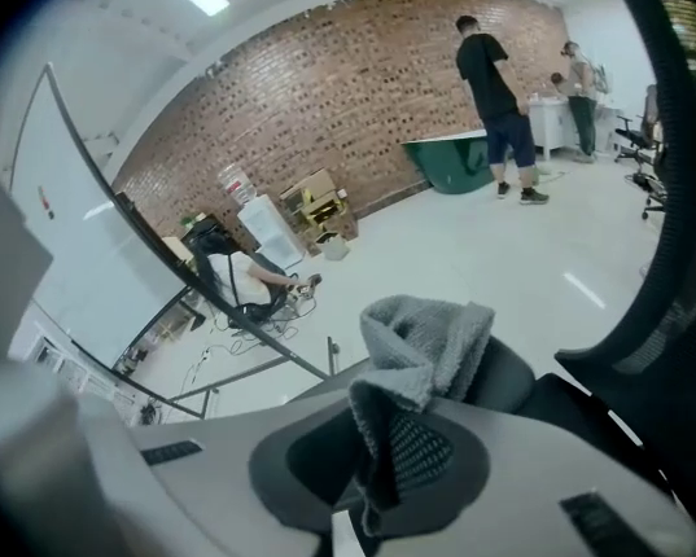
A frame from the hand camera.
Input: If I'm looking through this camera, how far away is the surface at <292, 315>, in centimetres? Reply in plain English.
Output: The distance between the lens and the surface at <292, 315> is 160.1 cm.
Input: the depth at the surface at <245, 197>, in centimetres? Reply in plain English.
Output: The distance from the camera to the surface at <245, 197> is 195.1 cm.
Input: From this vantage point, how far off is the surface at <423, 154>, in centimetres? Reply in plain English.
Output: The estimated depth of the surface at <423, 154> from the camera is 182.3 cm.
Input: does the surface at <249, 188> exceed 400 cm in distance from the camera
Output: no
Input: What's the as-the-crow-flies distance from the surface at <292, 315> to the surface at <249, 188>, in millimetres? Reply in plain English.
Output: The direct distance between the surface at <292, 315> and the surface at <249, 188> works out to 1456 mm.
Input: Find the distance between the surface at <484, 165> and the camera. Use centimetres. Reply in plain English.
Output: The camera sees the surface at <484, 165> at a depth of 164.1 cm.
